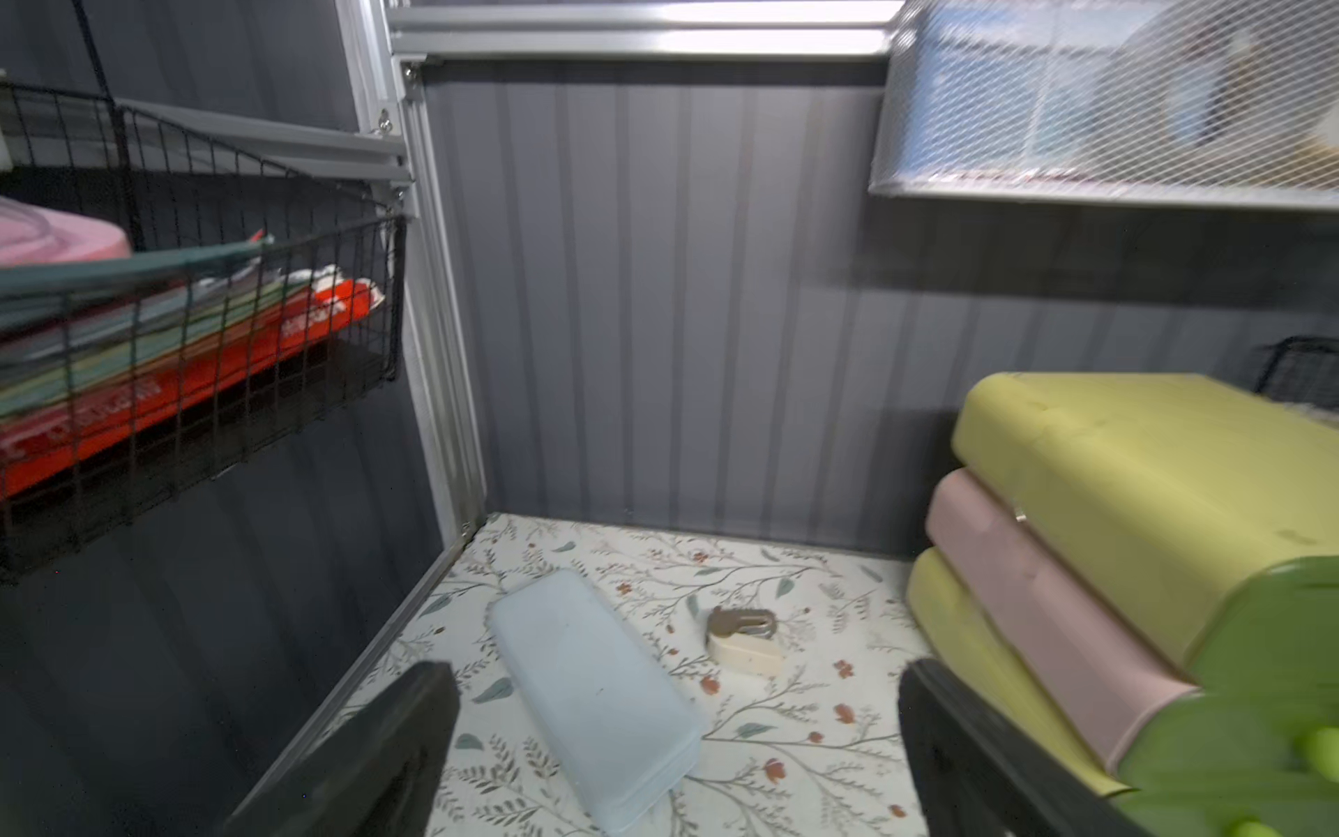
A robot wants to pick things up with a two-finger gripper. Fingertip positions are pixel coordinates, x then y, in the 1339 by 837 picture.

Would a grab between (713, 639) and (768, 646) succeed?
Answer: No

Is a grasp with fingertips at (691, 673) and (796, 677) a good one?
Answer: No

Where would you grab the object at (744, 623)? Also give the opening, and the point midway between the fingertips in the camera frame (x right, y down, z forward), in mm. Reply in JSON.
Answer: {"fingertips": [[692, 640], [790, 645]], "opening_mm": 87, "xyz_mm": [63, 187, 416]}

